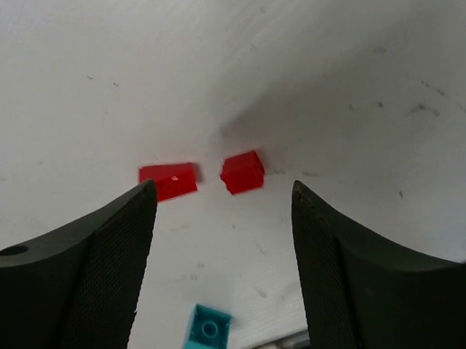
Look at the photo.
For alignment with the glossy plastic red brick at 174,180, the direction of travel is left.
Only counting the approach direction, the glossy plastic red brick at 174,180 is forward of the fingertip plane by 3.3 cm.
